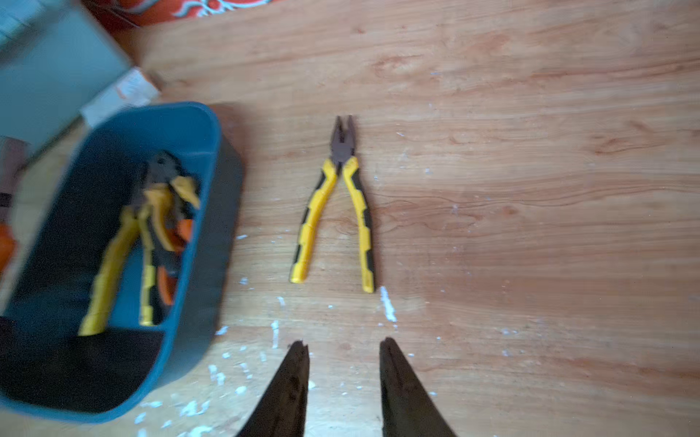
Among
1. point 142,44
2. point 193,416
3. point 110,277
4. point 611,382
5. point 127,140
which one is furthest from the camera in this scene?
point 142,44

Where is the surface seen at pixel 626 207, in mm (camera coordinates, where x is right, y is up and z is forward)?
(243, 5, 209)

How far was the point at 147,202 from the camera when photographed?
0.260 m

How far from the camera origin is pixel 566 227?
0.211 meters

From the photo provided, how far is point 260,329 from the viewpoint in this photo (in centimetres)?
22.1

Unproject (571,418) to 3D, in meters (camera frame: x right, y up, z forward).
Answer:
(0.159, -0.133, 0.170)

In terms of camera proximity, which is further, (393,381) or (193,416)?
(193,416)

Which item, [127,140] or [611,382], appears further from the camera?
[127,140]

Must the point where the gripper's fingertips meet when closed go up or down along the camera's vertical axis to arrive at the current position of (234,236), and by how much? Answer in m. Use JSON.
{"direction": "up", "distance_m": 0.028}

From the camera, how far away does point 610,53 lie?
261 mm

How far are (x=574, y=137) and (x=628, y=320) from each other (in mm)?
153

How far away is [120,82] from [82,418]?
15.17 inches

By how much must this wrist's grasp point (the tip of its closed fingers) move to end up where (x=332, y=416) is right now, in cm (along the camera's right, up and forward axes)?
(-0.9, -9.7, 9.6)

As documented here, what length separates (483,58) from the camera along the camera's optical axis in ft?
0.930

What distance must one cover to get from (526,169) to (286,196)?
0.238m

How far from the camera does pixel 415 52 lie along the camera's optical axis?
0.303 m

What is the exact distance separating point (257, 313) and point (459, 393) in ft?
0.578

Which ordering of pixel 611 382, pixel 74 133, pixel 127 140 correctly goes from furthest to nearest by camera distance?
pixel 74 133
pixel 127 140
pixel 611 382

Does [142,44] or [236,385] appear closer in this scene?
[236,385]

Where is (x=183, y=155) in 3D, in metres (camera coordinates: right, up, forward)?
(-0.196, 0.067, 0.303)

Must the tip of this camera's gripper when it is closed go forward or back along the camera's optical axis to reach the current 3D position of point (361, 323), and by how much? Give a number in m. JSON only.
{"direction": "forward", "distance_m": 0.115}

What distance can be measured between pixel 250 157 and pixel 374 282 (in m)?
0.194

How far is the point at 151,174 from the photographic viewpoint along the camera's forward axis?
0.271 metres

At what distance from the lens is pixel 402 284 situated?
0.215m

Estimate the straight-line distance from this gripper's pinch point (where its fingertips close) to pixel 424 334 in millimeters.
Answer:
131

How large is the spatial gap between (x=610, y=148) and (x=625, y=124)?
0.101 feet

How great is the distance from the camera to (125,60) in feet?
1.204
